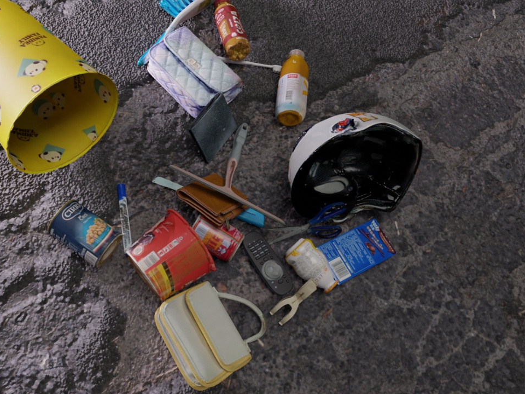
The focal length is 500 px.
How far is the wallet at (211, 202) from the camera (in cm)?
95.6
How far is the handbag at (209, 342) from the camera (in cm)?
87.9
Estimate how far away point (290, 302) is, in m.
0.901
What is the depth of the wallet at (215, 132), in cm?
103.7
